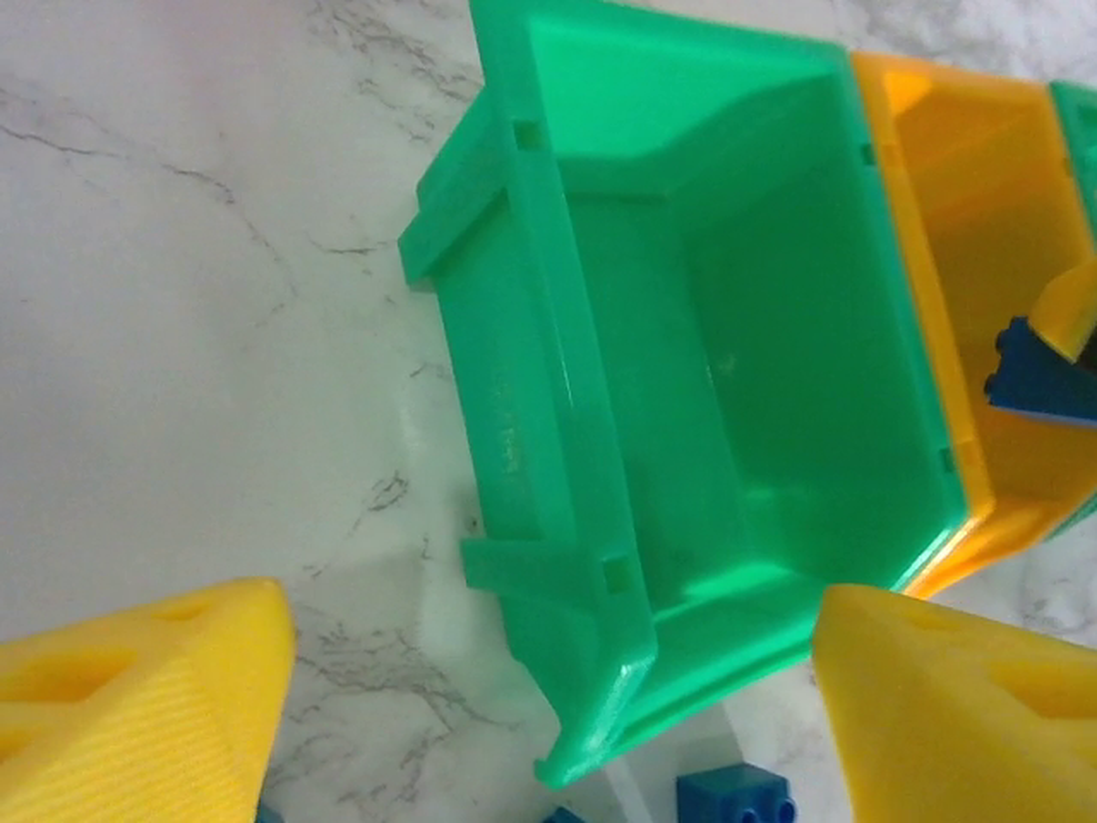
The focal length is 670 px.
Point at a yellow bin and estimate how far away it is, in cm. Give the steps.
Location: (988, 215)
Opposite edges: (965, 73), (1014, 551)
Size in the image = sqrt((1014 - 965)^2 + (551 - 73)^2) = 481 px
Real size: about 18.2 cm
Depth = focal length * real size / size in the image = 670 * 18.2 / 481 = 25.4 cm
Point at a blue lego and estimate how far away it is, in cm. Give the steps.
Location: (744, 792)
Opposite edges: (677, 792), (787, 792)
Size in the image = 787 - 677 = 110 px
Real size: about 3.4 cm
Depth = focal length * real size / size in the image = 670 * 3.4 / 110 = 20.7 cm
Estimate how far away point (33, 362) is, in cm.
15.4
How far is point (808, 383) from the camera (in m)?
0.212
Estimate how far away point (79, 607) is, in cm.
15.1
